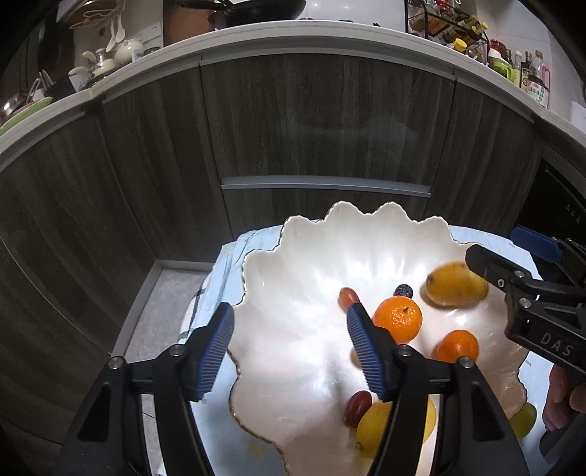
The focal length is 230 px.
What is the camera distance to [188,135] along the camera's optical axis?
1.544 feet

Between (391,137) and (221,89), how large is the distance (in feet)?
1.339

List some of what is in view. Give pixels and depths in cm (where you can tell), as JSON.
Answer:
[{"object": "bowl", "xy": [293, 256], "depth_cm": 21.7}, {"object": "bottle labels", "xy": [535, 92]}, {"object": "blurred mango", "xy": [456, 286], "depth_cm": 17.5}, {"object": "blueberry", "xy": [403, 291]}, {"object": "lemon", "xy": [374, 427], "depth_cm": 10.3}]

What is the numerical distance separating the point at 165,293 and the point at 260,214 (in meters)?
0.551

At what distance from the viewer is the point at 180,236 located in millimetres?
725

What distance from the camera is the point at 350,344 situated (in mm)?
194

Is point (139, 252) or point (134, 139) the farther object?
point (139, 252)

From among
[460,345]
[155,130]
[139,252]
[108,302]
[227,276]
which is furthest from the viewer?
[139,252]

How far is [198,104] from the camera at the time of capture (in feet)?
1.361

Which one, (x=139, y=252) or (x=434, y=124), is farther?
(x=139, y=252)

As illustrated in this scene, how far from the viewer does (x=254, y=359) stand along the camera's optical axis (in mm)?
148

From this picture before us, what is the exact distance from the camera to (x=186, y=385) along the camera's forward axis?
0.059m

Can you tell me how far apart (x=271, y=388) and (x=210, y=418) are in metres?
0.069

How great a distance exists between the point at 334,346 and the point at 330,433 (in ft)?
0.276

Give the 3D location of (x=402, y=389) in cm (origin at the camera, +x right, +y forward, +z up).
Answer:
(3.6, 5.5, -4.4)

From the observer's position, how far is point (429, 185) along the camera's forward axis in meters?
0.519

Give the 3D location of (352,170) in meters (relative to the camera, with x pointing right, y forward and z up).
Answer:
(0.155, 0.523, 0.197)

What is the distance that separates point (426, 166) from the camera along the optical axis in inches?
18.90
